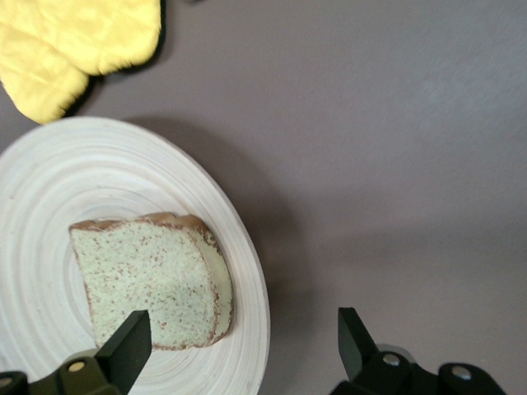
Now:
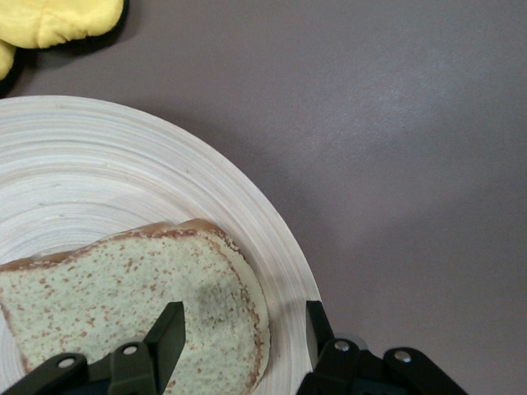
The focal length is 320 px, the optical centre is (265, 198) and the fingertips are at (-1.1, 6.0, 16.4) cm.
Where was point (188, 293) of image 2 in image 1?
[176, 267]
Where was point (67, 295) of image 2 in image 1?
[108, 251]
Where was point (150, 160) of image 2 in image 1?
[161, 169]
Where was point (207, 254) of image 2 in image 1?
[188, 244]
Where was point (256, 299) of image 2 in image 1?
[218, 282]
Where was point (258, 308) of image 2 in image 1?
[219, 288]
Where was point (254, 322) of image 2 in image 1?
[214, 298]
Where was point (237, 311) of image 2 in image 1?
[204, 288]
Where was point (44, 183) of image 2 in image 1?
[99, 172]
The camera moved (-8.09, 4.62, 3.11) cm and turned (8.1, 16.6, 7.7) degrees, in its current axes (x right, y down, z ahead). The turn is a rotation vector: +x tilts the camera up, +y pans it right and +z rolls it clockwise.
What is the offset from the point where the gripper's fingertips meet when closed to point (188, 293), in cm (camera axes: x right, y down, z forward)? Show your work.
Match in image 1: (176, 267)
Lens distortion: small
Corrected for the turn = (176, 267) rotated by (-8.1, -16.6, -7.7) degrees = (73, 350)
Parallax in x = 73 - 188 = -115 px
Pixels from centre = 73 - 265 = -192 px
Depth = (focal length × move right - pixels from centre × move ahead) / parallax = (320 × (-8.09) - (-192) × 3.11) / (-115) = (-2588.8 - (-597.12)) / (-115) = -1991.68 / (-115) = 17.3 cm
Right of the camera = (x - centre x) × depth / focal length = (188 - 265) × 17.3 / 320 = -4.2 cm
Down from the camera = (y - centre y) × depth / focal length = (293 - 198) × 17.3 / 320 = 5.1 cm
From the fingertips = (right, down, depth) - fingertips = (-4.2, 5.1, 17.3) - (-1.1, 6.0, 16.4) = (-3.1, -0.9, 0.9) cm
Between the fingers? maybe
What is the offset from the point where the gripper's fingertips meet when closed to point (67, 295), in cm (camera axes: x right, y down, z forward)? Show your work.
Match in image 1: (108, 251)
Lens distortion: small
Corrected for the turn = (108, 251) rotated by (-8.1, -16.6, -7.7) degrees = (-27, 351)
Parallax in x = -27 - 67 = -94 px
Pixels from centre = -27 - 265 = -292 px
Depth = (focal length × move right - pixels from centre × move ahead) / parallax = (320 × (-8.09) - (-292) × 3.11) / (-94) = (-2588.8 - (-908.12)) / (-94) = -1680.68 / (-94) = 17.9 cm
Right of the camera = (x - centre x) × depth / focal length = (67 - 265) × 17.9 / 320 = -11.1 cm
Down from the camera = (y - centre y) × depth / focal length = (295 - 198) × 17.9 / 320 = 5.4 cm
From the fingertips = (right, down, depth) - fingertips = (-11.1, 5.4, 17.9) - (-1.1, 6.0, 16.4) = (-10.0, -0.6, 1.5) cm
Between the fingers? no
